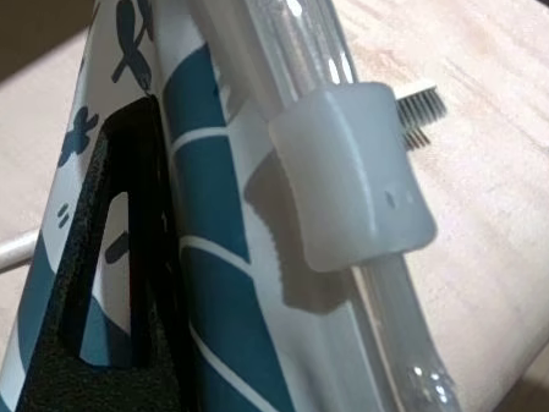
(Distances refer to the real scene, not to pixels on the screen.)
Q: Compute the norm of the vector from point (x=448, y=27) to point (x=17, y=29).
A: 18.6 cm
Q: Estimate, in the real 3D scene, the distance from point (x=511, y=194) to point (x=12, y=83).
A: 19.5 cm
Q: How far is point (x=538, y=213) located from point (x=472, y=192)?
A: 2.5 cm
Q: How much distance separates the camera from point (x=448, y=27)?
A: 36.6 cm
